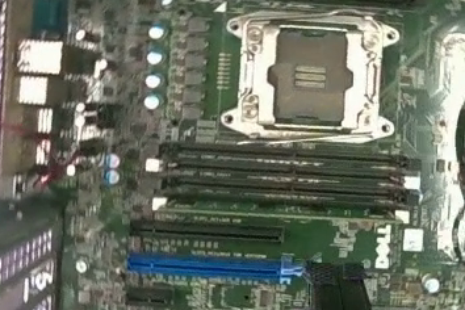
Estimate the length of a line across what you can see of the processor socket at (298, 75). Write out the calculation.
Actual size ≈ 8.5 cm
Endpoints: (239, 74), (380, 78)
Apparent size = √((380 − 239)² + (78 − 74)²) = 141 px
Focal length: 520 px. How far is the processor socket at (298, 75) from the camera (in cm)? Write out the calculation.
Depth = focal length × actual size ÷ apparent size = 520 × 8.5 ÷ 141 = 31.3 cm
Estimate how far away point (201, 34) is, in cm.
31.5
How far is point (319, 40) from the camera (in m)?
0.314
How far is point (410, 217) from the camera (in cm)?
31.5
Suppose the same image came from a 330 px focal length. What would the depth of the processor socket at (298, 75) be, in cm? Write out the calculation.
Depth = focal length × actual size ÷ apparent size = 330 × 8.5 ÷ 141 = 19.9 cm
